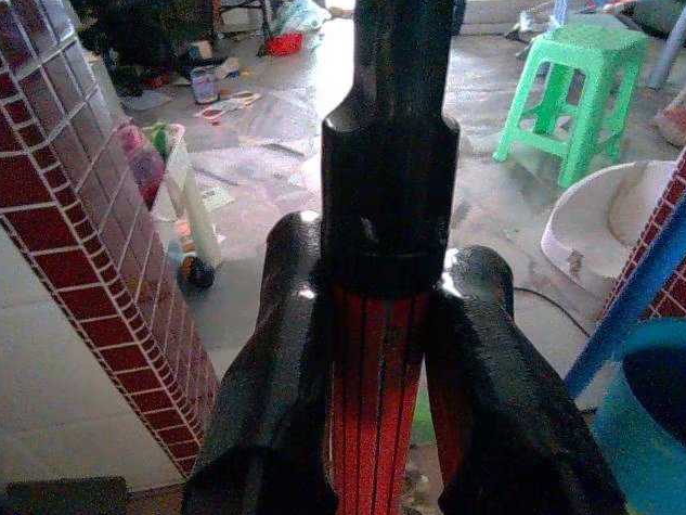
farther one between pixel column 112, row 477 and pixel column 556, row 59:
Pixel column 556, row 59.
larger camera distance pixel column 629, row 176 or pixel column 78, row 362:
Pixel column 629, row 176.
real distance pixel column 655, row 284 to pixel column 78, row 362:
59.0 centimetres.
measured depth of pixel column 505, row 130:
147.9 centimetres.
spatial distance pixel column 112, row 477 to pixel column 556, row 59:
150.3 centimetres.
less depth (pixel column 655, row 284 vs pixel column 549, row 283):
Pixel column 655, row 284.
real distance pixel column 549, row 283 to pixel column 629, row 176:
35.3 centimetres.
